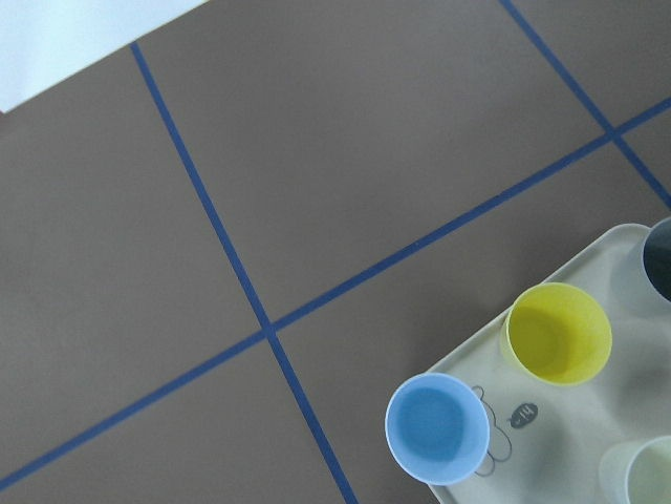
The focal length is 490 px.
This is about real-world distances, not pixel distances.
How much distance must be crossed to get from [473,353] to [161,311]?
333 mm

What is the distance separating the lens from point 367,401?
472 millimetres

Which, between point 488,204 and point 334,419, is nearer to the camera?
point 334,419

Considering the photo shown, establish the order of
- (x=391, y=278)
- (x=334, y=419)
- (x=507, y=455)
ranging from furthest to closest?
(x=391, y=278) → (x=334, y=419) → (x=507, y=455)

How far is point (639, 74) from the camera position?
54.0 cm

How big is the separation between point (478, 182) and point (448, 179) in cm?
3.2

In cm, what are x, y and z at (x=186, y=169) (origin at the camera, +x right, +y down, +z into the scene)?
(-18.3, -10.4, 59.6)

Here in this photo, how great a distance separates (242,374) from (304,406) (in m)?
0.07

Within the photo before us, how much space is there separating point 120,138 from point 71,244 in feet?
0.49

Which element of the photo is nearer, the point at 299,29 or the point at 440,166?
the point at 440,166

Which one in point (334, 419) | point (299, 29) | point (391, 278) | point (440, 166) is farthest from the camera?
point (299, 29)

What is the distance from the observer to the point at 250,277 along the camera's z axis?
535 mm

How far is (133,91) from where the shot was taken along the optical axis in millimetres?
644

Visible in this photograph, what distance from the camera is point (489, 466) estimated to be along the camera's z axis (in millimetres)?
435

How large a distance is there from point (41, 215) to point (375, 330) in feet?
1.45

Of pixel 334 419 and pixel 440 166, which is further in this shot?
pixel 440 166

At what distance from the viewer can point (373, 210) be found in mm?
538

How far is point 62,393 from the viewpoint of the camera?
20.68 inches

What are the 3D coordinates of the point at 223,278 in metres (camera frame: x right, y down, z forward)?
(-0.124, 0.026, 0.540)

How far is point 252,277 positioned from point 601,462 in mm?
375

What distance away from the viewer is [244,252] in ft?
1.79

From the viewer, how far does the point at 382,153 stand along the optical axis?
55.9cm

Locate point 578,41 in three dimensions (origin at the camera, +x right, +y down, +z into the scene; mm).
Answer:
(282, -248, 566)
